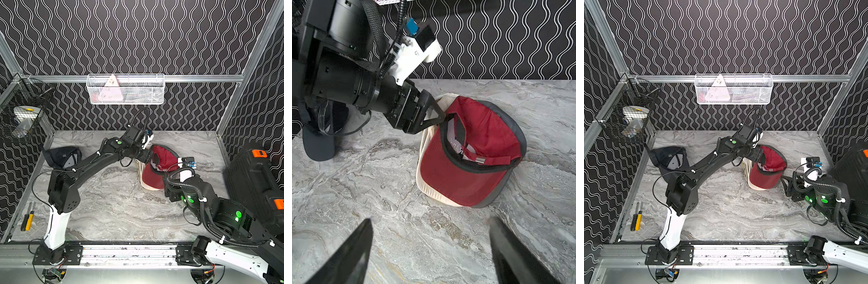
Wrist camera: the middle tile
How far should the end effector advance along its axis to be level with the small metal buckle at [481, 160]?
Options: 140 millimeters | 261 millimeters
261 millimeters
How far left/right must the TCP travel to sit in line with the small metal buckle at [481, 160]?
Options: right 110 millimeters | left 110 millimeters
right 110 millimeters
